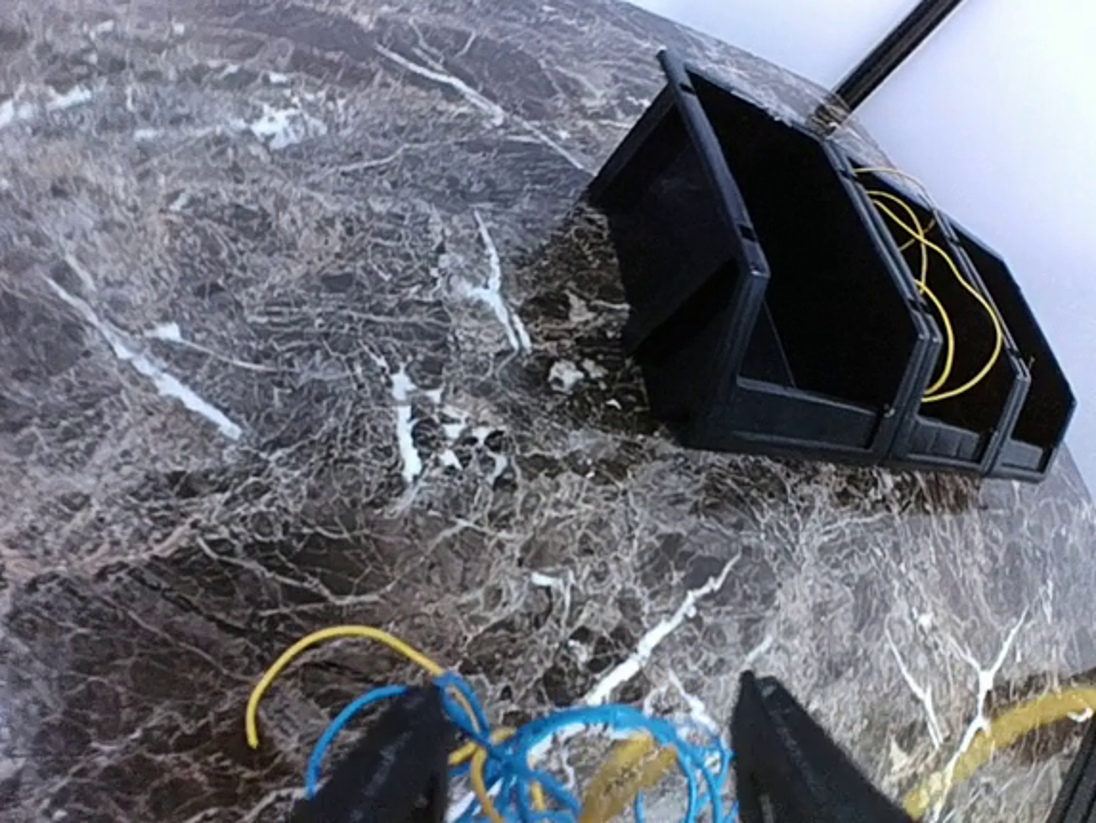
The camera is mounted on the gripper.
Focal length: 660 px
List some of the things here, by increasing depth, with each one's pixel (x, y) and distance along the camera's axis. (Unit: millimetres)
1. yellow cable: [461, 755]; 156 mm
2. black plastic bin: [970, 429]; 346 mm
3. black plastic bin: [771, 311]; 349 mm
4. black plastic bin: [1037, 435]; 403 mm

